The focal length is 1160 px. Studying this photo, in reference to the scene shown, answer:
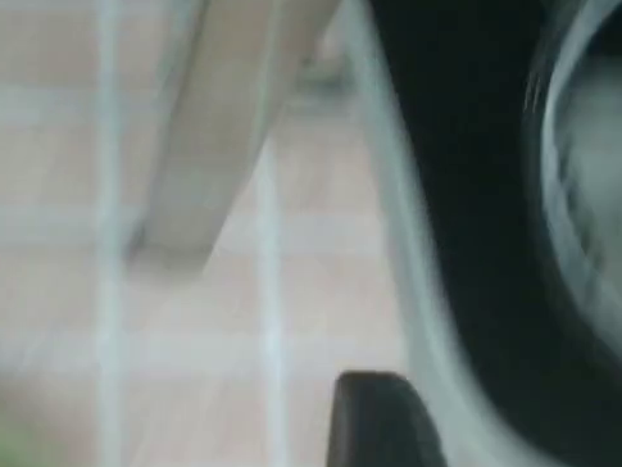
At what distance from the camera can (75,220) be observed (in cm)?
33.2

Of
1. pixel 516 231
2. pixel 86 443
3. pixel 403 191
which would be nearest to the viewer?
pixel 516 231

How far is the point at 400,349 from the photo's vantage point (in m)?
0.348

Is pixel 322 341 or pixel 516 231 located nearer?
pixel 516 231

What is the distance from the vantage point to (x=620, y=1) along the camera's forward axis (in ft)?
0.713

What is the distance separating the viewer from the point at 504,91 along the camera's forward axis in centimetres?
22.3

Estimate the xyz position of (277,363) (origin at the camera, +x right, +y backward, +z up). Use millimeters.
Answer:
(-10, -336, -37)

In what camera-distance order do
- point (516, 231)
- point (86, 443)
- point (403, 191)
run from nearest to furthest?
point (516, 231) < point (403, 191) < point (86, 443)

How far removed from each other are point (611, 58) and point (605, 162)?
0.076 ft

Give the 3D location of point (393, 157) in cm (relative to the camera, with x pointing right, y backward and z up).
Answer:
(1.8, -25.7, 1.7)

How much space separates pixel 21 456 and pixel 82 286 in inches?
2.39

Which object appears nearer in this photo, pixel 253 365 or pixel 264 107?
pixel 264 107

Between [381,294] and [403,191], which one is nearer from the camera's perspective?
[403,191]

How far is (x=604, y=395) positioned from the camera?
0.717ft

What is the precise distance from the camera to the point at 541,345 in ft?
0.740

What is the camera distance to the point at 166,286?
0.334 m

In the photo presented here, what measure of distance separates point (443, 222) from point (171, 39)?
5.69 inches

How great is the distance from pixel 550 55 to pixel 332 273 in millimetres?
146

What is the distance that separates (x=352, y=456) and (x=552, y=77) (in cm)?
12.7

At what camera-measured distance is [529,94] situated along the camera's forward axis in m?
0.216

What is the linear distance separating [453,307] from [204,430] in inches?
4.19

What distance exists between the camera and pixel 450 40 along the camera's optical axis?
235 millimetres

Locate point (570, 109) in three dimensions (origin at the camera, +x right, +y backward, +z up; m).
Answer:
(0.049, -0.232, 0.024)
